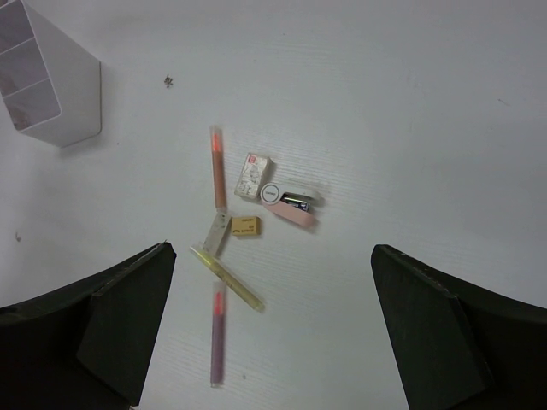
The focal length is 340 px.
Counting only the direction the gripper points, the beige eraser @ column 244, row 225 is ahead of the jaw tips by 16.1cm.
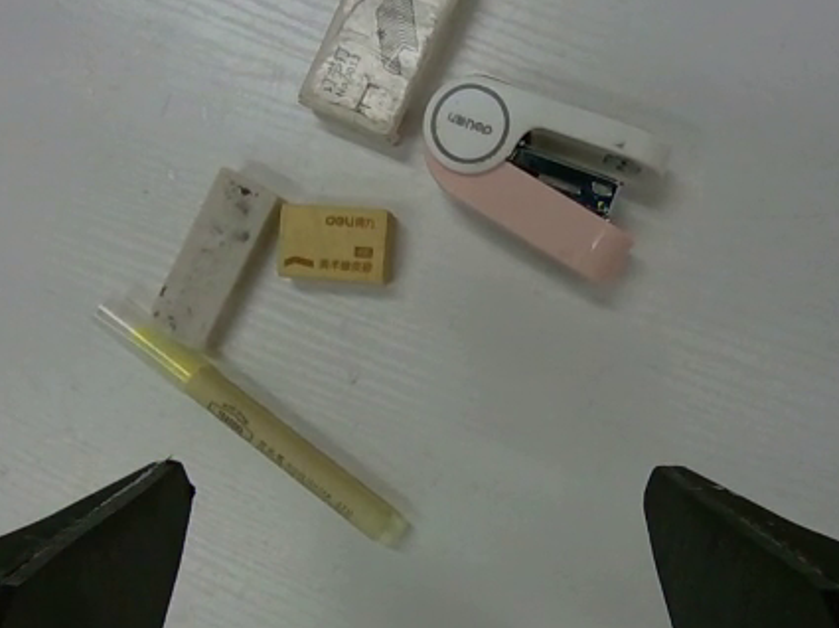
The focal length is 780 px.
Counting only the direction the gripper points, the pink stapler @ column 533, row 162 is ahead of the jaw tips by 9.8cm.
